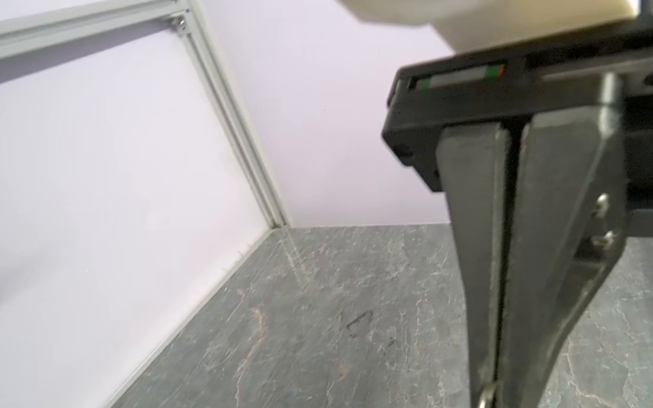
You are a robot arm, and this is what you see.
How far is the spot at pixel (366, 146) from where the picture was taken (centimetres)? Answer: 73.2cm.
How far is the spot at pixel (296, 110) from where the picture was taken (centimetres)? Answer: 76.8cm.
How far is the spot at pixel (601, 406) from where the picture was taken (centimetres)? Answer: 31.0cm.
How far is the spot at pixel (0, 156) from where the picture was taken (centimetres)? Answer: 55.5cm.
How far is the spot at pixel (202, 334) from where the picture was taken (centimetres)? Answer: 63.5cm.
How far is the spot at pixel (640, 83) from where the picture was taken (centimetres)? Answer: 9.2cm.
